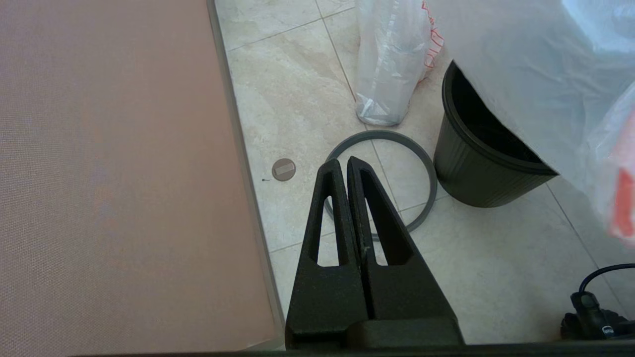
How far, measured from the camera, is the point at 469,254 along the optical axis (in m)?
0.696

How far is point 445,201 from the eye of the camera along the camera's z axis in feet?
2.459

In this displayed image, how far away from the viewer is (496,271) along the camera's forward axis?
676mm

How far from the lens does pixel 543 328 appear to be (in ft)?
2.054

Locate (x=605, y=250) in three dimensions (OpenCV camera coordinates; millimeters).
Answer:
(597, 142, 668)

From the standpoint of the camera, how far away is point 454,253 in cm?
69.9

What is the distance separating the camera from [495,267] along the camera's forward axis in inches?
26.78

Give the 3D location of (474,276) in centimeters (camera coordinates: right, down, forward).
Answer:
(32.7, 19.9, 67.7)

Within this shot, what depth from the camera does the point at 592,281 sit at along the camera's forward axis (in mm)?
647

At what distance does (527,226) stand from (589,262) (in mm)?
130

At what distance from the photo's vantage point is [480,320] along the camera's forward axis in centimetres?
64.5

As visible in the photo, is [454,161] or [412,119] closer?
[454,161]

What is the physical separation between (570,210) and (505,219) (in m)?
0.141

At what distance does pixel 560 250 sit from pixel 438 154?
0.328m

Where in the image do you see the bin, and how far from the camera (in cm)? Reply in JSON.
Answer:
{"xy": [483, 163], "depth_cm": 50.6}

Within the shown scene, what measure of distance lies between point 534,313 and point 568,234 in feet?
0.626
